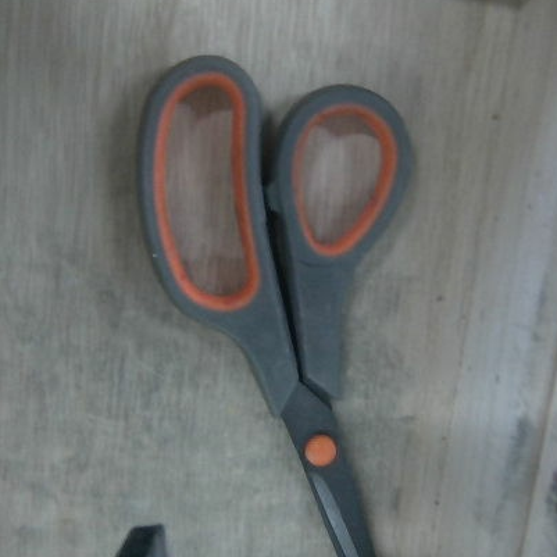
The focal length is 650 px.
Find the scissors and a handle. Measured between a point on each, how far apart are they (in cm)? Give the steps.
Scissors: pixel (288, 329), depth ≈ 19.1 cm
Handle: pixel (247, 313), depth ≈ 18.5 cm
Gap across the image ≈ 1.2 cm
Depth gap = 19.1 − 18.5 = 0.6 cm
Distance = √(gap across the image² + depth gap²) = √(1.2² + 0.6²) = 1.3 cm
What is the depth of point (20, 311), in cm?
18.1
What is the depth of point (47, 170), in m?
0.174
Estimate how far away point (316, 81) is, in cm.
18.5
